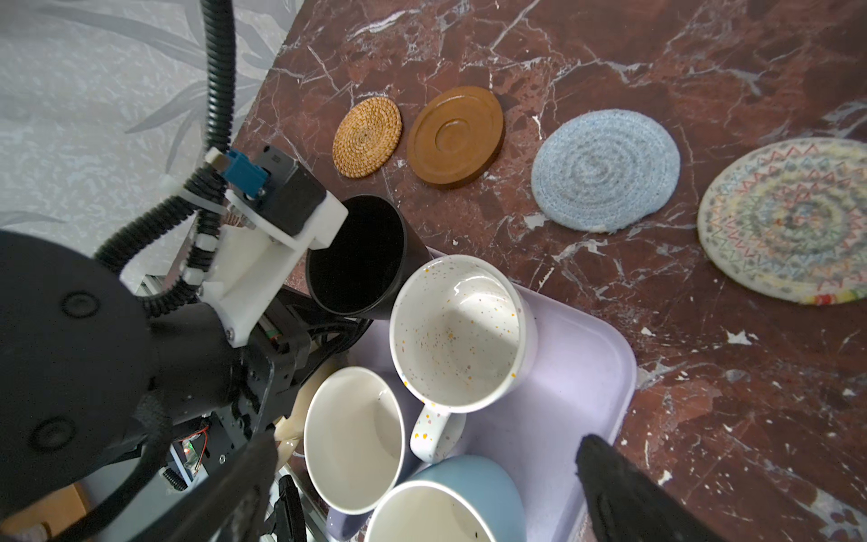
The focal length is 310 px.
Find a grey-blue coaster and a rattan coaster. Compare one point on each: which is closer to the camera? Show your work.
Grey-blue coaster: at (605, 168), depth ≈ 25.7 cm
Rattan coaster: at (367, 139), depth ≈ 39.1 cm
Depths: 25.7 < 39.1
Closer to the camera: grey-blue coaster
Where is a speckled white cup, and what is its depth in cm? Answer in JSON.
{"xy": [457, 329], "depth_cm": 28.0}
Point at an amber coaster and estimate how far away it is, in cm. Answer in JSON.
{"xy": [455, 136], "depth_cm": 33.3}
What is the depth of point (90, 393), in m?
0.075
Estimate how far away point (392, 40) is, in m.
0.421
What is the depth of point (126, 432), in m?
0.132
